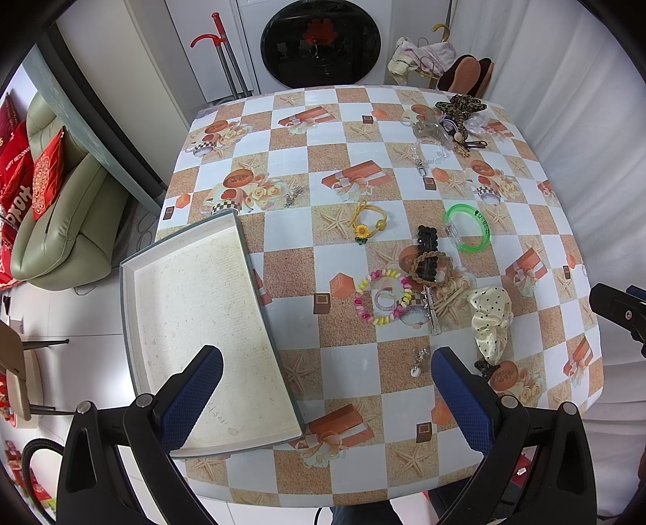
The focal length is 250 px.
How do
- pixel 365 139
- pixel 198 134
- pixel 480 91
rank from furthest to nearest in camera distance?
1. pixel 480 91
2. pixel 198 134
3. pixel 365 139

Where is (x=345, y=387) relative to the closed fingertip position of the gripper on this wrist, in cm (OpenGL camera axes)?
(2.2, -9.3, -13.5)

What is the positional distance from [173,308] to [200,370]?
26.3 centimetres

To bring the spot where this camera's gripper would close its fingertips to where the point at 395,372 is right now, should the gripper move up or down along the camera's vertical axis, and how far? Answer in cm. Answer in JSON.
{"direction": "down", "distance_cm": 7.7}

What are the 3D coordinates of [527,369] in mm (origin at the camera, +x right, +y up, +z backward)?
(287, -133, -251)

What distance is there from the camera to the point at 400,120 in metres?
0.395

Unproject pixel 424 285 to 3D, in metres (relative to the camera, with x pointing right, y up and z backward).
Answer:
(0.123, -0.012, -0.295)

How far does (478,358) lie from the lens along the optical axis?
26.5 centimetres

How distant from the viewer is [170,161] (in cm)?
84.1

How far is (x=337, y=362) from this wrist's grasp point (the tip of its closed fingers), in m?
0.159

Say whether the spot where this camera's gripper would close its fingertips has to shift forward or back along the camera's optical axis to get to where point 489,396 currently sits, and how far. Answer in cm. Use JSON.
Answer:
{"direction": "back", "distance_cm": 6.4}

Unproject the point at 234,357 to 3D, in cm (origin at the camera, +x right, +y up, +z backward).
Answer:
(-11.0, -9.7, -27.6)

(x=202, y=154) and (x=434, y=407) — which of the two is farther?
(x=202, y=154)

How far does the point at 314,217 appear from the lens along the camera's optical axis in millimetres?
334

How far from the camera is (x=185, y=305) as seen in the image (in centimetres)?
29.7

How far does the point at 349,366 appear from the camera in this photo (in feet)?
0.894

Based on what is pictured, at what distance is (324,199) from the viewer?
343mm

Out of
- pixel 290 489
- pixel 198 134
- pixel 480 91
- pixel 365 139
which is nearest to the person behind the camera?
pixel 290 489

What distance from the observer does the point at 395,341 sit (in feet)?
0.915

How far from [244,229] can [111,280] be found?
1.148 metres

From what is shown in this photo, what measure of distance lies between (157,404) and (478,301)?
309 mm

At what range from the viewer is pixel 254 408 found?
256 millimetres

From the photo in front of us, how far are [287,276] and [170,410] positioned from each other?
25.0cm

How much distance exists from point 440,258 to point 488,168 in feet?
0.769

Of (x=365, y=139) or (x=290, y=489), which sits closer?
(x=290, y=489)

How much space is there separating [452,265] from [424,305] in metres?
0.072

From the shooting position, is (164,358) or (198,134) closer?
(164,358)
